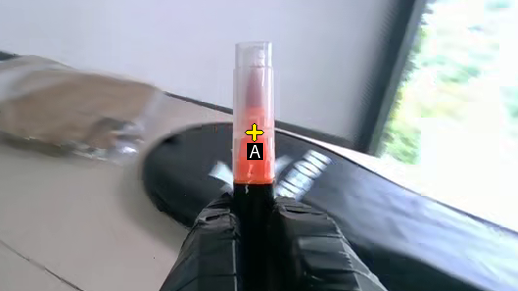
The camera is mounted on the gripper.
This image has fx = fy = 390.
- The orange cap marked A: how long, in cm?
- It measures roughly 3.6 cm.
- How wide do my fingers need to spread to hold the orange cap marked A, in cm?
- 1.0 cm wide.
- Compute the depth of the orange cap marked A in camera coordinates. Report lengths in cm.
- It's 9.4 cm away.
